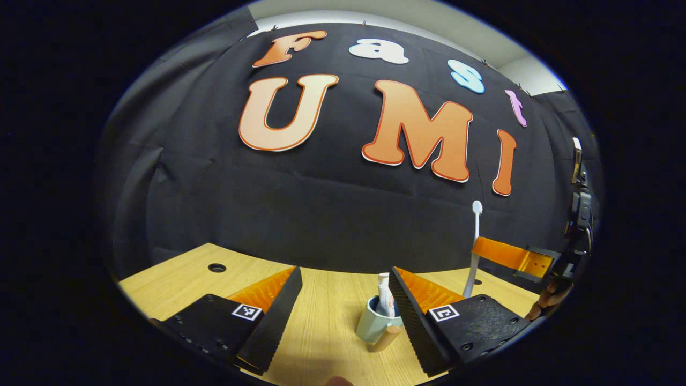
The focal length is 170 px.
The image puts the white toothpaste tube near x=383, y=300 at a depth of 23.5 cm.
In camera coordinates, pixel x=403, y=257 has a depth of 52.4 cm.
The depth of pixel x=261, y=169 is 46.7 cm.
